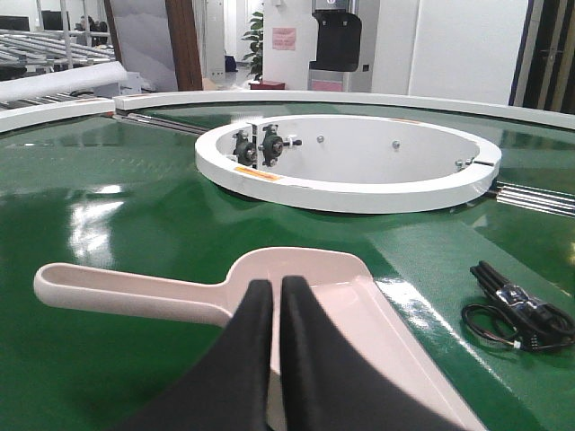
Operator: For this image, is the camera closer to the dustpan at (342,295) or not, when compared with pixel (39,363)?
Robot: No
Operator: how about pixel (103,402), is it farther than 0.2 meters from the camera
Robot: Yes
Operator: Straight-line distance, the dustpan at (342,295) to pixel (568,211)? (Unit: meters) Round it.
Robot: 0.45
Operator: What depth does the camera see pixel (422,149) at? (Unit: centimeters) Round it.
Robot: 108
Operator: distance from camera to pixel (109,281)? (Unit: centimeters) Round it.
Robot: 30
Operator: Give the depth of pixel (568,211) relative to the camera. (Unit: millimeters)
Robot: 671
